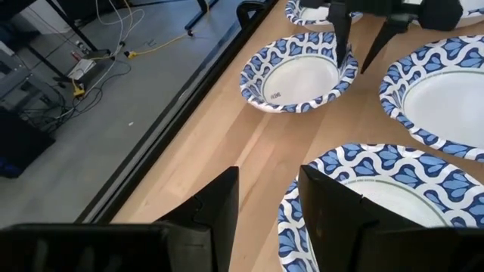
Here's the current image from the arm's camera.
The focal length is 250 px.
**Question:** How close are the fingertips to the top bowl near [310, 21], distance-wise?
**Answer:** approximately 41.5 centimetres

